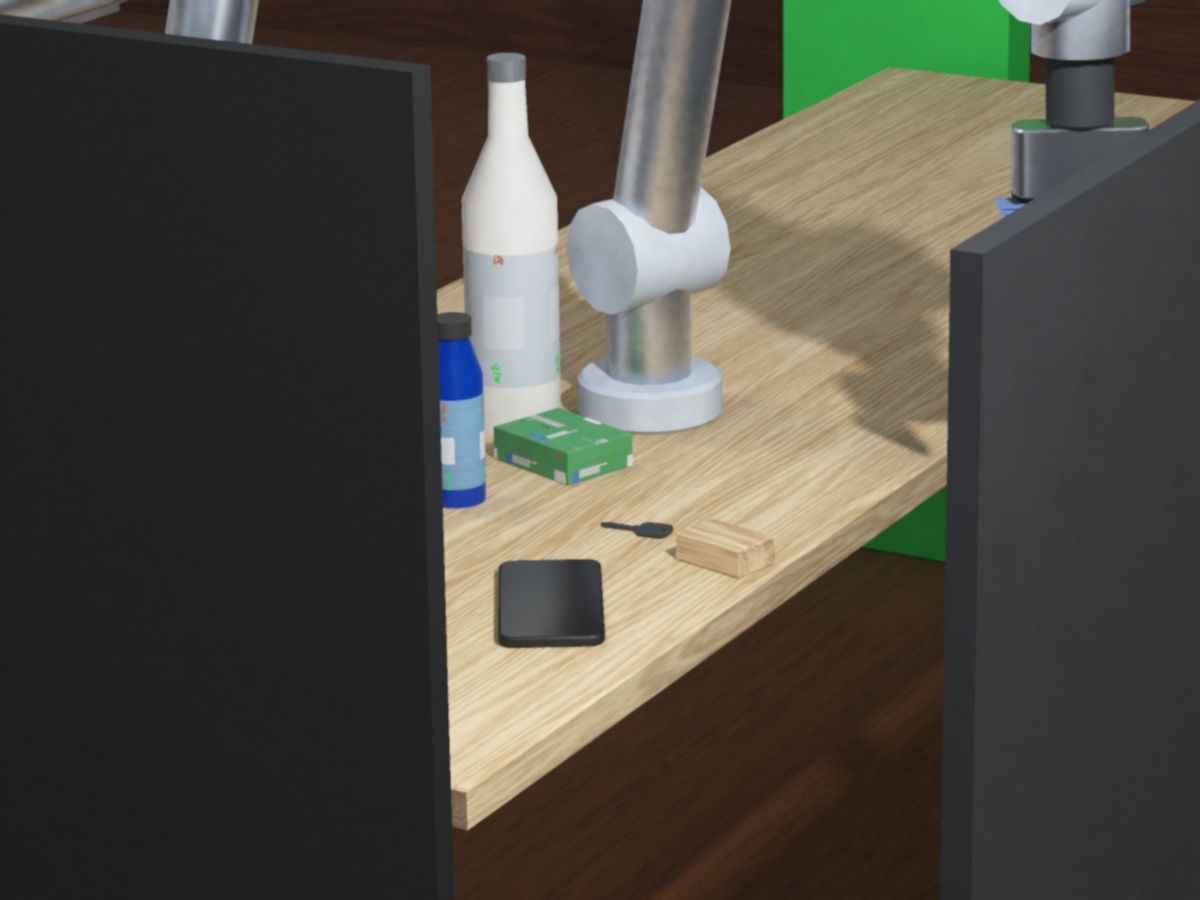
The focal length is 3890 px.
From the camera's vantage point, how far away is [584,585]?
109.29 inches

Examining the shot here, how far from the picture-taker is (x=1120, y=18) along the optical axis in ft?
8.743

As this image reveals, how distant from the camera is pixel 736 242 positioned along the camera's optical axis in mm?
3639

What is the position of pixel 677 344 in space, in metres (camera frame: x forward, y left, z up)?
(3.120, -0.062, 0.085)

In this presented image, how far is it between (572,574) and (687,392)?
35.3 centimetres

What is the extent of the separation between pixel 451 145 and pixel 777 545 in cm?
358.7

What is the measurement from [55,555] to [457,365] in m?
0.506

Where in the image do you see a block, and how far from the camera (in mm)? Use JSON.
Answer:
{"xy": [725, 548], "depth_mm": 2807}

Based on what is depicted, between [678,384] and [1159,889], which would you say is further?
[678,384]

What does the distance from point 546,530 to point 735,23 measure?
3.920 metres

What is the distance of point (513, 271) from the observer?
307.4 centimetres

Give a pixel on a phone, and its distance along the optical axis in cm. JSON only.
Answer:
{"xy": [550, 603], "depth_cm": 274.3}

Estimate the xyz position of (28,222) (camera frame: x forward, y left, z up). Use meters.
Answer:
(2.431, 0.357, 0.142)

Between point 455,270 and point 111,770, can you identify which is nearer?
point 111,770

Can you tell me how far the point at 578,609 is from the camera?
8.962ft

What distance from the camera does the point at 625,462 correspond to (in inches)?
119.58

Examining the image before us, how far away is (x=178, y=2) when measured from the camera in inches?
116.91

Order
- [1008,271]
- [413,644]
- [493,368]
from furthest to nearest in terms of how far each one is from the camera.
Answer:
[493,368] > [413,644] > [1008,271]

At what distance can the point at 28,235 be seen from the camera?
243.4 centimetres
